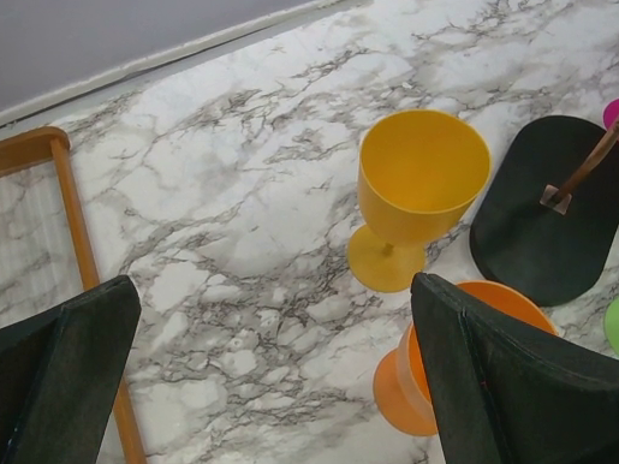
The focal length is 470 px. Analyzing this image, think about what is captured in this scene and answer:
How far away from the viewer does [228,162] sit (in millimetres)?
502

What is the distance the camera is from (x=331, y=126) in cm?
52.2

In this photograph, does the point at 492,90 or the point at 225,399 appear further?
the point at 492,90

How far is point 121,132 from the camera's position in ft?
1.699

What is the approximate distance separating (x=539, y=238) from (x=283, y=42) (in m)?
0.370

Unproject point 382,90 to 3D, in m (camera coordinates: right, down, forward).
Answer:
(0.084, -0.163, 0.545)

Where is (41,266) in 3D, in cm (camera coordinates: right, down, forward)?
(-26.1, 3.3, 44.9)

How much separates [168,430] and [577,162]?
18.27 inches

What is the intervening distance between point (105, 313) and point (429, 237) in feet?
0.802

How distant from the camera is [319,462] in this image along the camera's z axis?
0.380 m

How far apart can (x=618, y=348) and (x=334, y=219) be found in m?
0.278

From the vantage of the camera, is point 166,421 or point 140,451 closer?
point 140,451

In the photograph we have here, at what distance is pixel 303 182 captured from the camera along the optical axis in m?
0.492

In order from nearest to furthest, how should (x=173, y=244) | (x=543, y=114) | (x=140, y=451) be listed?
(x=140, y=451)
(x=173, y=244)
(x=543, y=114)

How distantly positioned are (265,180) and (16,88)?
0.308m

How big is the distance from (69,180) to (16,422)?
0.433m

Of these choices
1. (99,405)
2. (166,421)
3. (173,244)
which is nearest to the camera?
(99,405)

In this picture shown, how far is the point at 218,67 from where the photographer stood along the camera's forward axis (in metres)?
0.560

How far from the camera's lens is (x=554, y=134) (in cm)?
49.6

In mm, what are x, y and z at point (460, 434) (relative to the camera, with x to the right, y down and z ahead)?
(35, 47, 111)

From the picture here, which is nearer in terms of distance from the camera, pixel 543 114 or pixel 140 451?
pixel 140 451

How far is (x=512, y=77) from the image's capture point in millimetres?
554

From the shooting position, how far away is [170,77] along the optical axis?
1.816 ft
